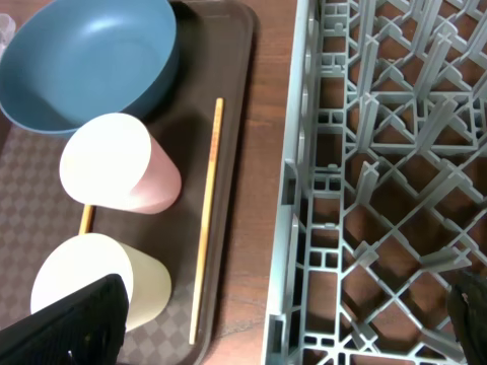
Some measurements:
Is the horizontal gap from the brown serving tray near (19, 214) to the left edge bigger than half the image width?
no
Would the small light-blue bowl near (87, 67) be cut away before the middle if you cropped the photo bit by bit from its right side?
no
